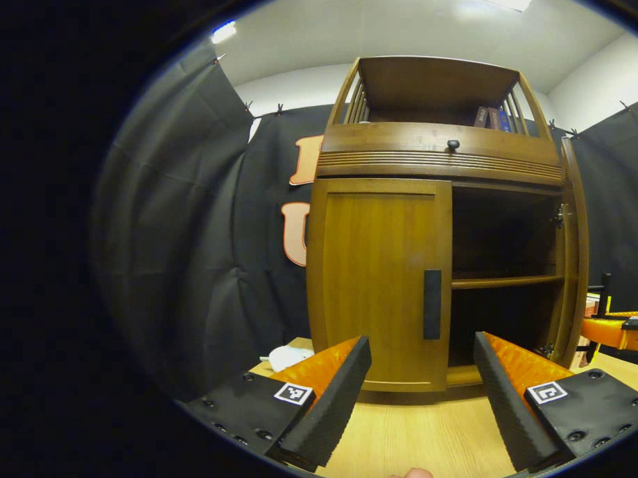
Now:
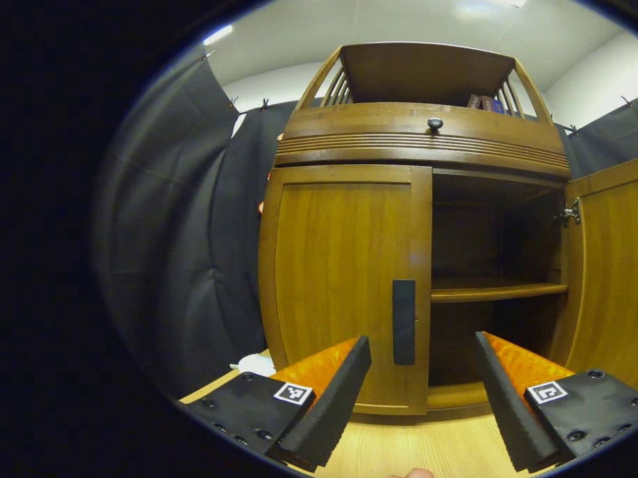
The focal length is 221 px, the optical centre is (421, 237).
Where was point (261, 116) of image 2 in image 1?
[277, 121]
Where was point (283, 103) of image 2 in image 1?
[298, 109]
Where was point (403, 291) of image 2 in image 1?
[432, 278]
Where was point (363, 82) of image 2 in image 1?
[379, 93]
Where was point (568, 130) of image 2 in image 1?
[569, 134]
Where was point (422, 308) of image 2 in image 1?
[445, 294]
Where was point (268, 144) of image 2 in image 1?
[287, 149]
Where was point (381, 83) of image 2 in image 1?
[397, 96]
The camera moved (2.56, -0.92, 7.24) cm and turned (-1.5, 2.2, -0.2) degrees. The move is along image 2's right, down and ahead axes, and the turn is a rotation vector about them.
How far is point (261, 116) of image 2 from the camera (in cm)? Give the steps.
Same point in image 1: (277, 121)
Lens distortion: too large to triangulate
Depth ~ 75.9 cm
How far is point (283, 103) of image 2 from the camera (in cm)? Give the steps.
Same point in image 1: (298, 109)
Lens distortion: too large to triangulate
Depth ~ 78.6 cm
